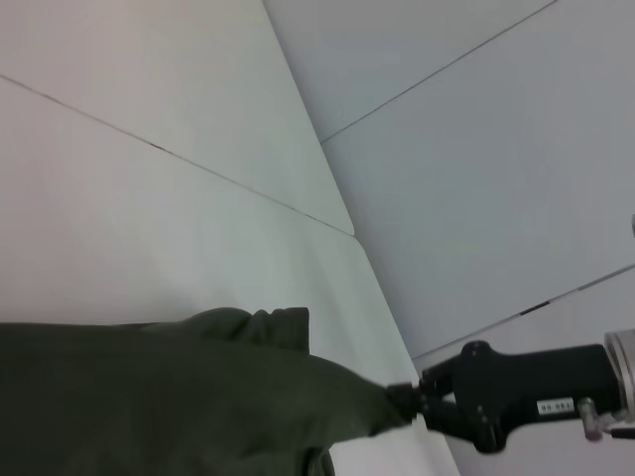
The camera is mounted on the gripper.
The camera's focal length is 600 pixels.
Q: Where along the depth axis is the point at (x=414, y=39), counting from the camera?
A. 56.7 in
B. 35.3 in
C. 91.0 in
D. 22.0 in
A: B. 35.3 in
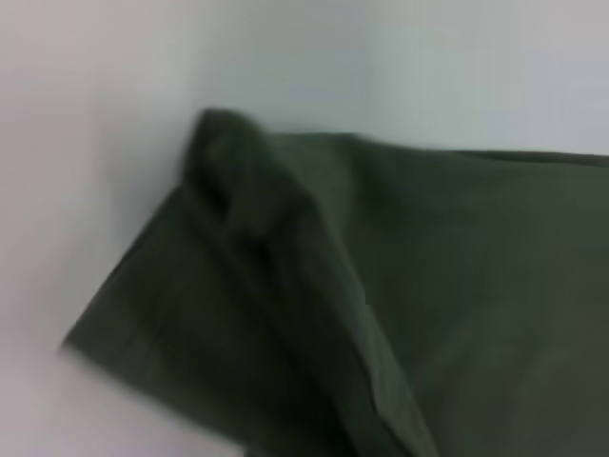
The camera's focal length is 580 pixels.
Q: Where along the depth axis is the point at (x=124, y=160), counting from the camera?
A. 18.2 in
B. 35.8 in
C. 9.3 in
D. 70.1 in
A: C. 9.3 in
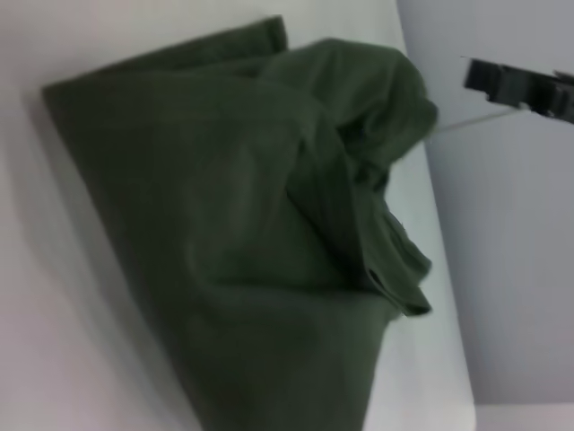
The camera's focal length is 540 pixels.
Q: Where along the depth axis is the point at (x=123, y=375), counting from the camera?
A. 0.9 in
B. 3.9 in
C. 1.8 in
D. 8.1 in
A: D. 8.1 in
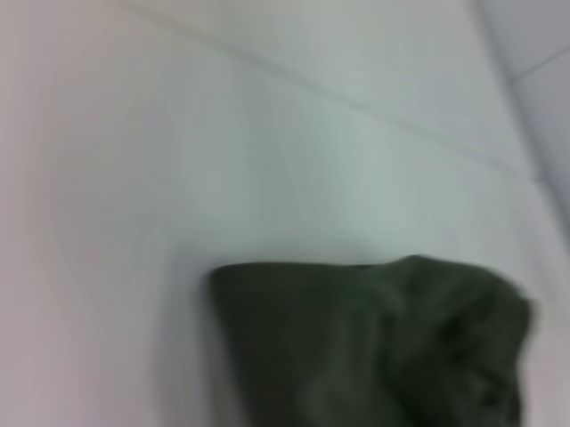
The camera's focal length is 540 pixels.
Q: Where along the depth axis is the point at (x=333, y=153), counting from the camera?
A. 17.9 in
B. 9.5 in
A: A. 17.9 in
